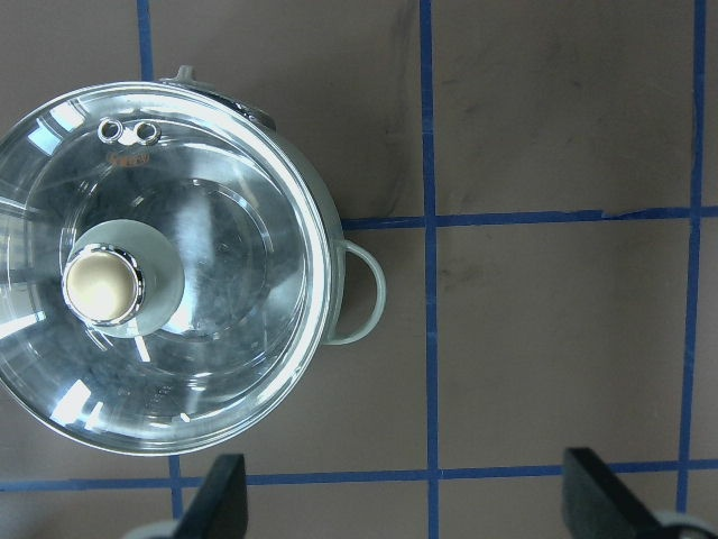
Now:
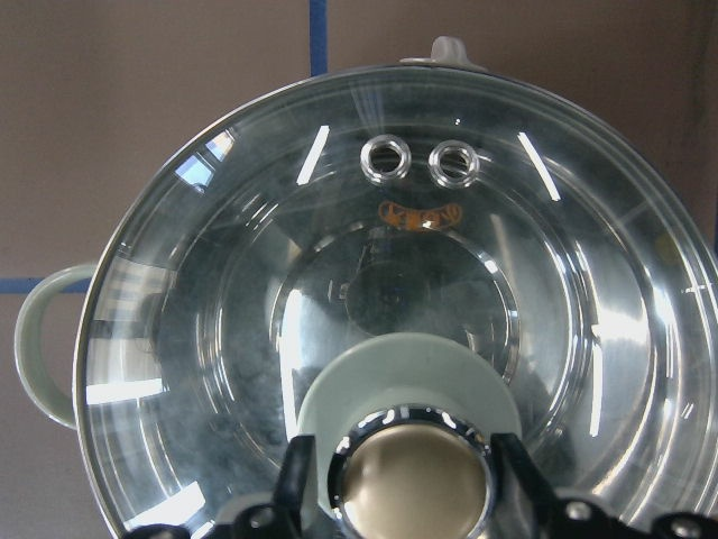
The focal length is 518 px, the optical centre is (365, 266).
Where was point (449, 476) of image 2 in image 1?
[111, 274]
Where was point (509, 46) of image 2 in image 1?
[274, 68]
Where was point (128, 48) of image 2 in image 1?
[20, 74]
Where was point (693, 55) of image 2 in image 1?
[397, 71]
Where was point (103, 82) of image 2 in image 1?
[4, 97]
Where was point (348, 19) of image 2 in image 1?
[166, 52]
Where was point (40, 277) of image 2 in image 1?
out of view
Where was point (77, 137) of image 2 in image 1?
out of view
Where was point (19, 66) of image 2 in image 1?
out of view
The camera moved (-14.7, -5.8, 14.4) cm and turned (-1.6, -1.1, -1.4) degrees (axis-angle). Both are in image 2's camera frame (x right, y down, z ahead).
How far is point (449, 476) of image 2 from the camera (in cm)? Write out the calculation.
In image 1: (111, 274)
Lens distortion: small
Without the rotation = (111, 274) rotated by (1.6, 1.1, 1.4) degrees = (123, 253)
Shift in x = 123 - 449 = -326 px
Pixels from centre = 123 - 365 = -242 px
Depth = (focal length * move right - pixels from centre * move ahead) / shift = (518 * (-14.7) - (-242) * 14.4) / (-326) = (-7614.6 - (-3484.8)) / (-326) = -4129.8 / (-326) = 12.7 cm
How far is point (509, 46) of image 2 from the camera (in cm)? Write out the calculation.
In image 1: (274, 68)
Lens distortion: small
Without the rotation = (274, 68) rotated by (1.6, 1.1, 1.4) degrees = (288, 50)
Shift in x = 288 - 509 = -221 px
Pixels from centre = 288 - 365 = -77 px
Depth = (focal length * move right - pixels from centre * move ahead) / shift = (518 * (-14.7) - (-77) * 14.4) / (-221) = (-7614.6 - (-1108.8)) / (-221) = -6505.8 / (-221) = 29.4 cm
